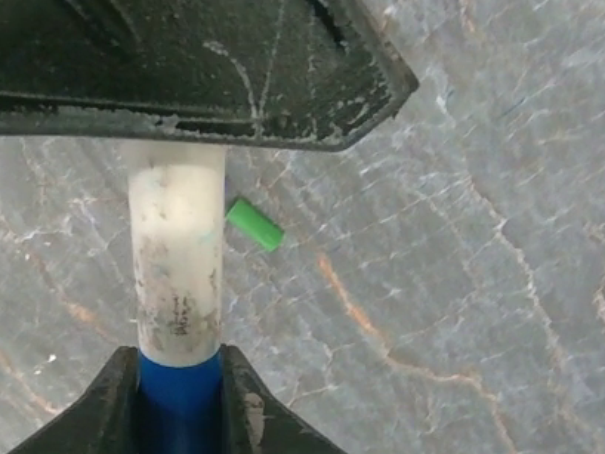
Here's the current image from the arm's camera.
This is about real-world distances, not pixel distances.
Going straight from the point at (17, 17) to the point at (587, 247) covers 29 cm.
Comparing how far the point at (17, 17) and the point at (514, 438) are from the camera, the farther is the point at (514, 438).
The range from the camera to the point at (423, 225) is 32 cm.
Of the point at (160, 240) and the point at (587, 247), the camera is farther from the point at (587, 247).
